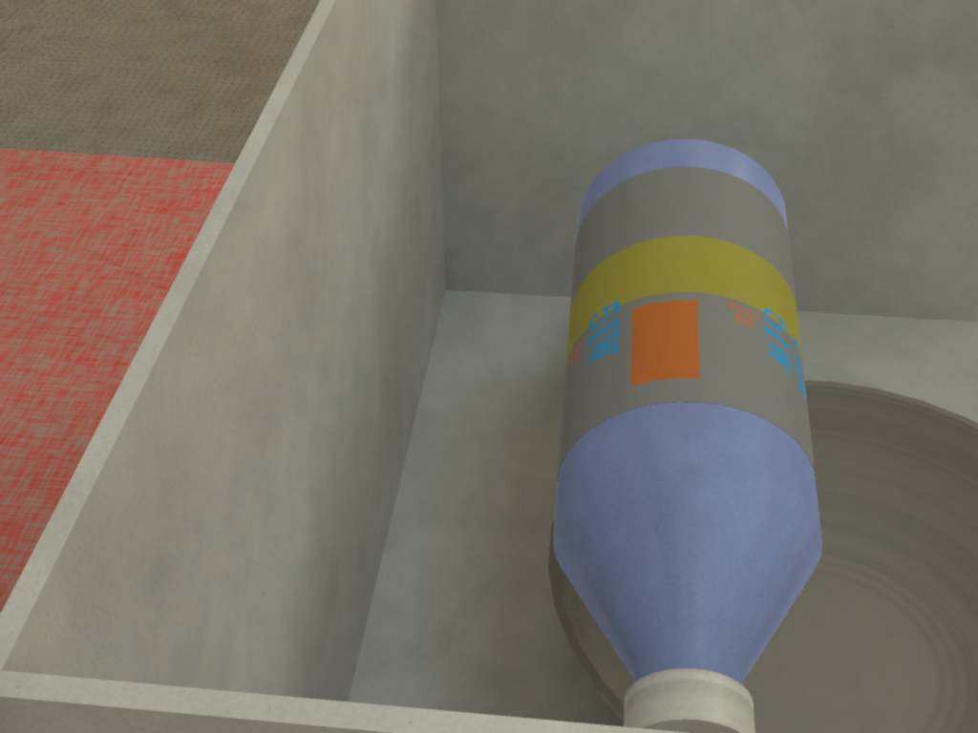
How far back from the lens is the bottle located at (686,429)?
a: 31.9cm b: 61.5cm
a: 31.9cm
How far into the scene is the surface at (383,305), counting from the camera?
a: 44.9cm b: 17.6cm c: 28.1cm
a: 44.9cm
Measure the straight-line distance from the surface at (383,719) to the bottle located at (686,429).
a: 35.9cm b: 7.7cm c: 3.5cm d: 16.6cm
d: 16.6cm
